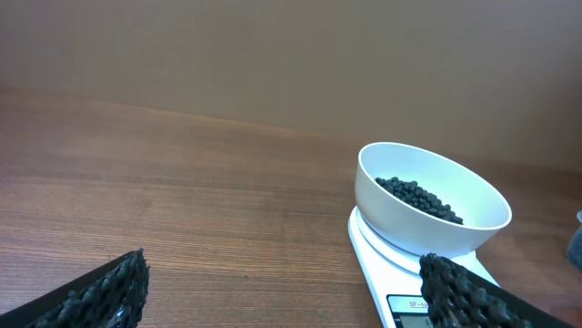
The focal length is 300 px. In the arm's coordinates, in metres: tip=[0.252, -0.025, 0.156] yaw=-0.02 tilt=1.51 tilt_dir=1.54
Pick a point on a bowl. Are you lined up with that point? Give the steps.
Bowl: at (432, 200)
Going straight down, the gripper lands: below the picture
Error right in the picture ≈ 0.204 m
Error up in the picture ≈ 0.238 m
Picture right, in the arm's axes = (cos(yaw), sin(yaw)) = (cos(-0.02), sin(-0.02)) = (1.000, -0.020)
Picture up, in the arm's axes = (-sin(yaw), cos(yaw)) = (0.020, 1.000)
Move = error right × picture right + error up × picture up = 0.204 × (1.000, -0.020) + 0.238 × (0.020, 1.000) = (0.209, 0.234) m
Target = tip + move = (0.252, -0.025) + (0.209, 0.234) = (0.461, 0.209) m
Distance to move = √(0.209² + 0.234²) = 0.314 m
Lined up (within 0.02 m)? 0.314 ≥ 0.02, so no
